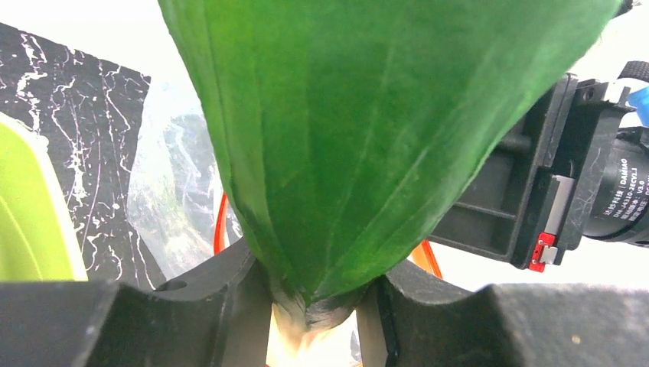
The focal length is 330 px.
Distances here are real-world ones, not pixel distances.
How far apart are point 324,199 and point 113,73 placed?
54.8cm

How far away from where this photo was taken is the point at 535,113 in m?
0.17

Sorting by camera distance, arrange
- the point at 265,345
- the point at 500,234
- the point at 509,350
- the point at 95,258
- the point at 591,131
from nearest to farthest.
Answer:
the point at 509,350, the point at 265,345, the point at 591,131, the point at 500,234, the point at 95,258

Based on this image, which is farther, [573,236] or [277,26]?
[573,236]

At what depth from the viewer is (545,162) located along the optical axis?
0.17m

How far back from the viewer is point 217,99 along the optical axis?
5.6cm

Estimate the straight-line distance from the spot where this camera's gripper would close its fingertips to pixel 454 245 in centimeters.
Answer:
8.6

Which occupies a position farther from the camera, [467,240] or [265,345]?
[467,240]

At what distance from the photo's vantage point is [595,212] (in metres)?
0.17

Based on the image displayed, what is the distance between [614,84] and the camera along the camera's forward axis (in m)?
0.15

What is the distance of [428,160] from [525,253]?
0.14 m

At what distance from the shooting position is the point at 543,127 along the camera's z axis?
0.16 m

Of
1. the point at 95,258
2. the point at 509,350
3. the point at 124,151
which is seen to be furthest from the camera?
the point at 124,151

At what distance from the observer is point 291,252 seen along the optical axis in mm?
73

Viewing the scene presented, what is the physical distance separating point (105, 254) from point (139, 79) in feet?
1.01

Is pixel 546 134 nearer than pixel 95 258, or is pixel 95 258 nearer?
pixel 546 134

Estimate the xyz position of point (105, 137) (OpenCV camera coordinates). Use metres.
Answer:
(-0.267, -0.062, 0.411)

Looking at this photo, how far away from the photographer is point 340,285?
0.08 m

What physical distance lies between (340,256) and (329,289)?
1.4 centimetres

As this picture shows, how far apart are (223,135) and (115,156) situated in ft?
1.37

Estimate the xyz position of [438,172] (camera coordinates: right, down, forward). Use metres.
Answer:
(0.021, -0.003, 0.058)

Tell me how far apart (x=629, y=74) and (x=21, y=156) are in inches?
18.69

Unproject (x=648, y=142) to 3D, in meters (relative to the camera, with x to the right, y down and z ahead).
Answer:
(0.173, -0.023, 0.172)

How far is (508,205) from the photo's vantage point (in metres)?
0.17

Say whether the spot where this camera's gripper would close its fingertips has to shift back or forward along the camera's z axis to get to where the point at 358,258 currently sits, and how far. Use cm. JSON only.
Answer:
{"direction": "back", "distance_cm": 7.8}

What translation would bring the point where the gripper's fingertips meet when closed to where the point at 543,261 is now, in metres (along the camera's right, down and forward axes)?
(0.114, 0.020, 0.013)

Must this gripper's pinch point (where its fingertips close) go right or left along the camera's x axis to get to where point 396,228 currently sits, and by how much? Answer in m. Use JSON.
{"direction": "right", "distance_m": 0.018}
